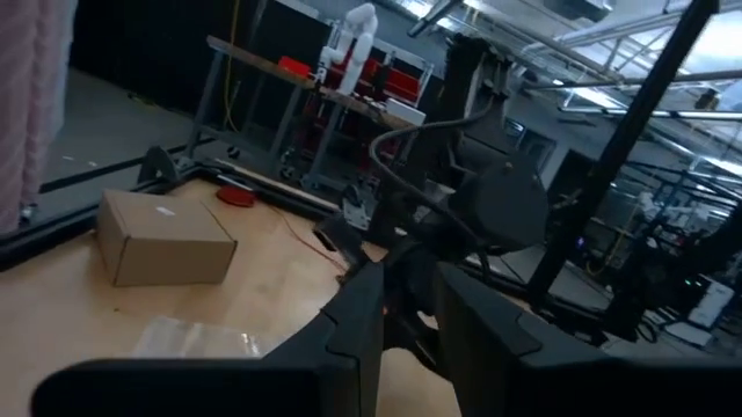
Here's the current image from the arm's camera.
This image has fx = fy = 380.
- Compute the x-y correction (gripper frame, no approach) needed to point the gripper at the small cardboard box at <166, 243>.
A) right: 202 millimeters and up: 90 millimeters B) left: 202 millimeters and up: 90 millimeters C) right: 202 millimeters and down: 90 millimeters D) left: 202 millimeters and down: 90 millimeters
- D
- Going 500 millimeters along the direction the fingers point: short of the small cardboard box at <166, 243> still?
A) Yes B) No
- B
